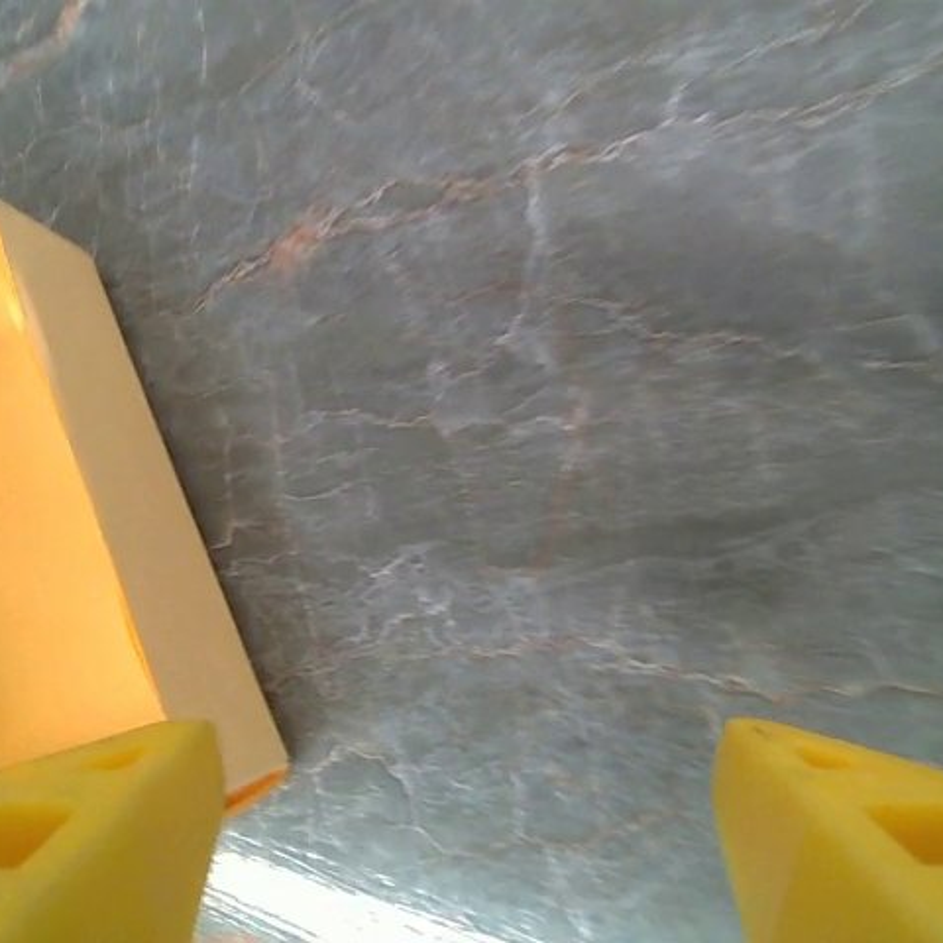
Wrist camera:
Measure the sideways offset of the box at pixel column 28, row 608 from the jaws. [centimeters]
11.7 cm to the left
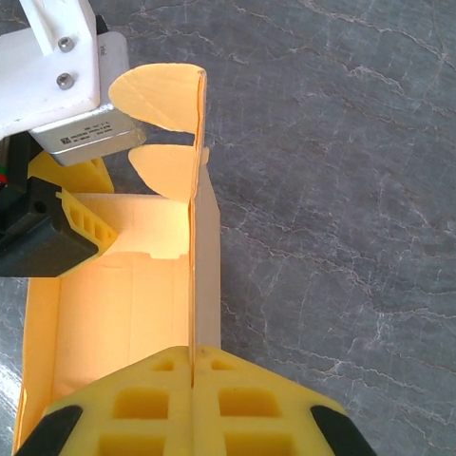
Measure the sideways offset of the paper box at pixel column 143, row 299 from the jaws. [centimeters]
3.5 cm to the left
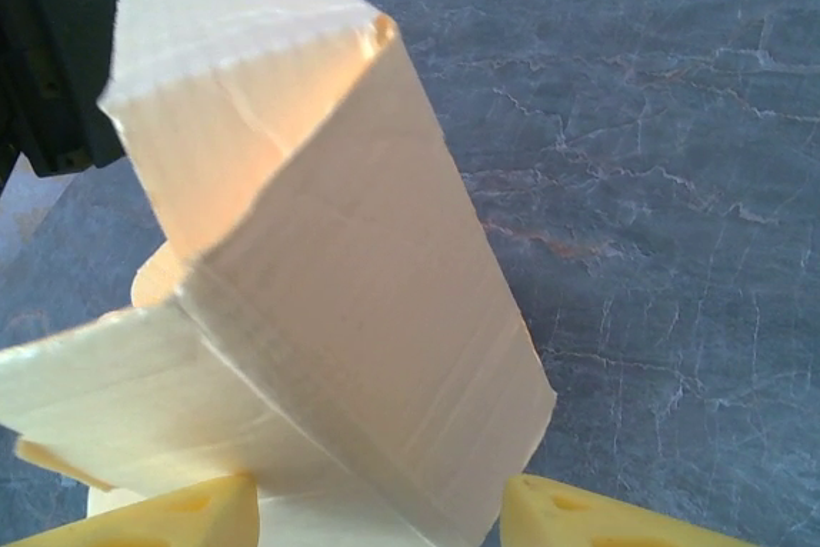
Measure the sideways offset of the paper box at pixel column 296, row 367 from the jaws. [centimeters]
1.1 cm to the left
